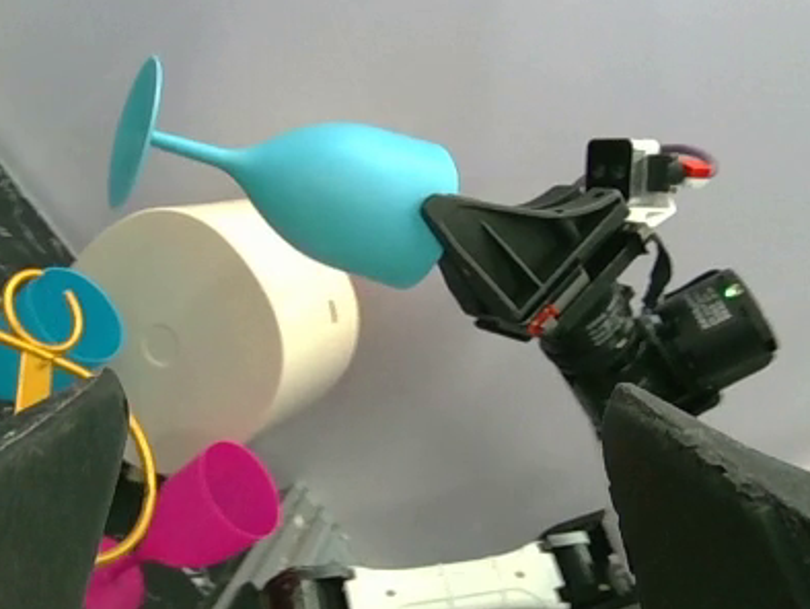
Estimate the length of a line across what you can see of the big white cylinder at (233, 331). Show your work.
Real size ≈ 19.9 cm
Opposite edges: (176, 209), (276, 421)
Apparent size = √((276 − 176)² + (421 − 209)²) = 234 px
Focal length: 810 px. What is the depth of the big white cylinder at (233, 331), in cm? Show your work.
Distance from the camera = focal length × real size / apparent size = 810 × 19.9 / 234 = 68.9 cm
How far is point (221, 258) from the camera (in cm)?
67.2
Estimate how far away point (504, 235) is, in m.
0.431
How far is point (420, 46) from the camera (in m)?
0.801
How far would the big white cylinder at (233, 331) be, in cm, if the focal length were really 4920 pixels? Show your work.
Distance from the camera = focal length × real size / apparent size = 4920 × 19.9 / 234 = 418.4 cm
